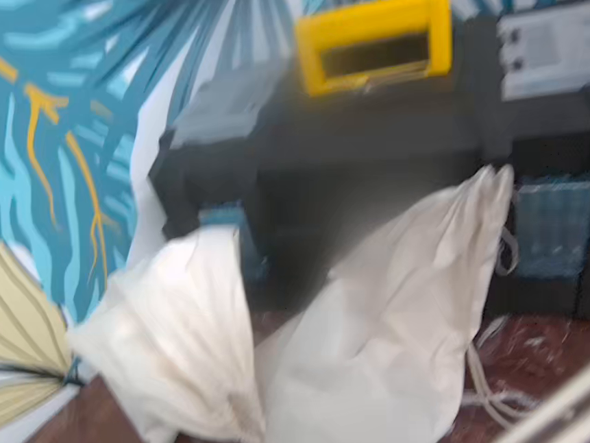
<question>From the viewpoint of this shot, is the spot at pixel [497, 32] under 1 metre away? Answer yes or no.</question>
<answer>Yes.</answer>
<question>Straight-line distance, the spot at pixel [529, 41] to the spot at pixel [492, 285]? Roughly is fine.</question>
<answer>0.18 metres.</answer>
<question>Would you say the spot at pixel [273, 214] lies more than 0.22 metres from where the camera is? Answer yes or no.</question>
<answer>Yes.</answer>
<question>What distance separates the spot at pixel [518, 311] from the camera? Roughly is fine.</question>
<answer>0.40 metres.</answer>
